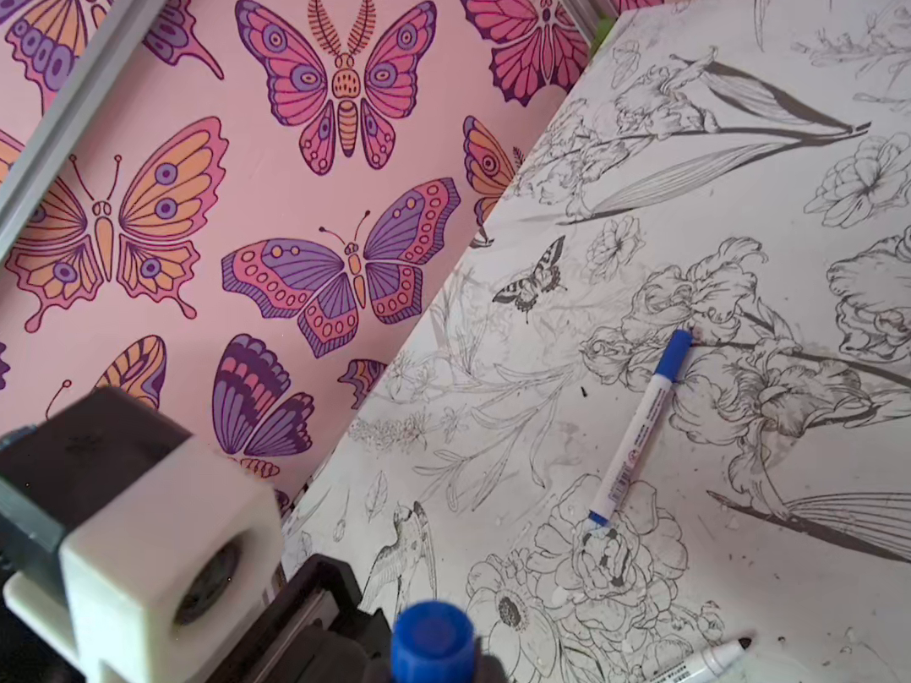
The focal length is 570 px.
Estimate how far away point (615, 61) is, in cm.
61.2
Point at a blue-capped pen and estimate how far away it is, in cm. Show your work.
Pixel: (640, 421)
Endpoints: (593, 531), (687, 330)
Size in pixels = √((687 − 593)² + (531 − 330)²) = 222 px
Physical size ≈ 14.3 cm
Depth = focal length × physical size / size in pixels = 570 × 14.3 / 222 = 36.7 cm
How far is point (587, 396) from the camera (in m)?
0.442
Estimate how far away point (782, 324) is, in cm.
35.7
